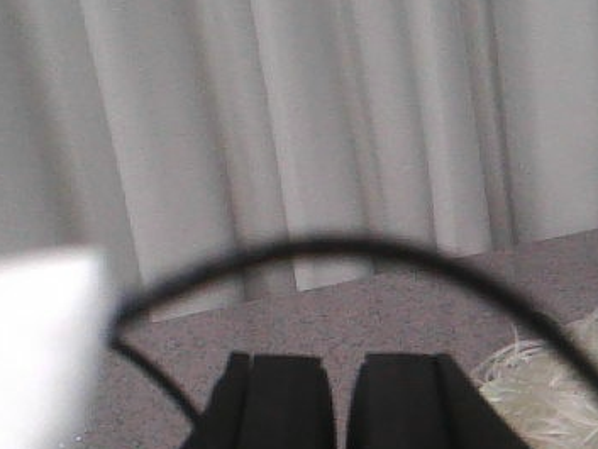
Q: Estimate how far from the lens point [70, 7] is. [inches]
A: The depth is 27.1 in.
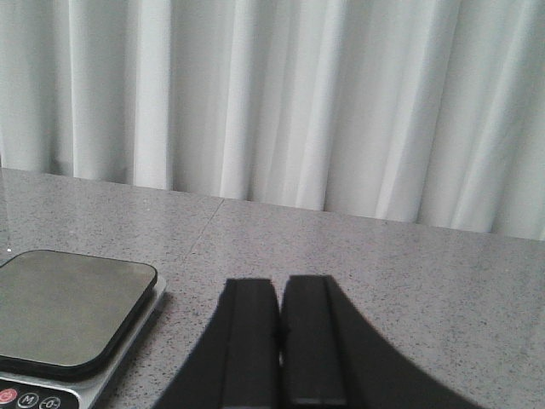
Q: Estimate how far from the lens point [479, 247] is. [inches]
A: The depth is 24.9 in.
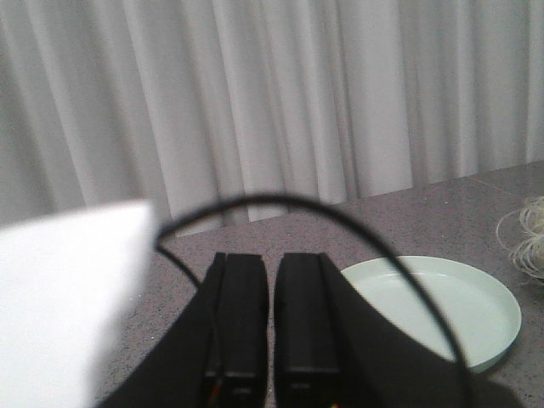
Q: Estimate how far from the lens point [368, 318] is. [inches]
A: The depth is 3.2 in.
